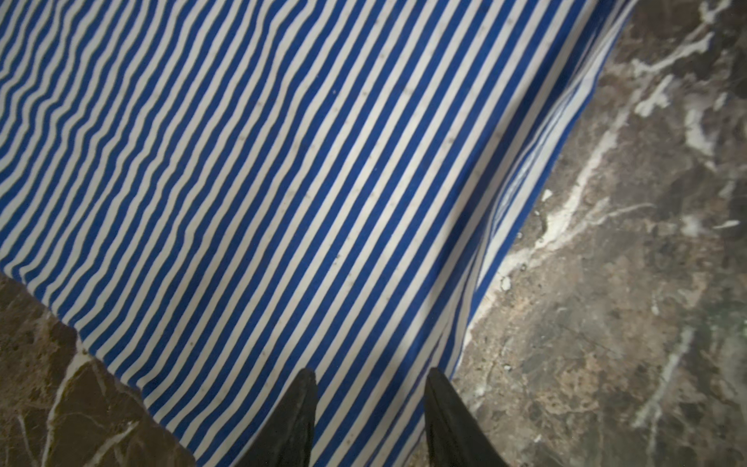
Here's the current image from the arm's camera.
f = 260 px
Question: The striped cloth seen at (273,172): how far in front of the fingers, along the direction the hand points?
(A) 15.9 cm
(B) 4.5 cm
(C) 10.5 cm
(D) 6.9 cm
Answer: (D)

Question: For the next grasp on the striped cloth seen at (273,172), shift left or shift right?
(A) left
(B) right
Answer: (A)

